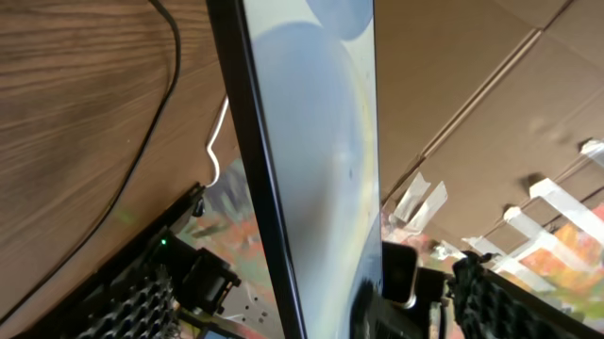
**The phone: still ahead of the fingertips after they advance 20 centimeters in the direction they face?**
no

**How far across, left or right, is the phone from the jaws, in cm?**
right 7 centimeters

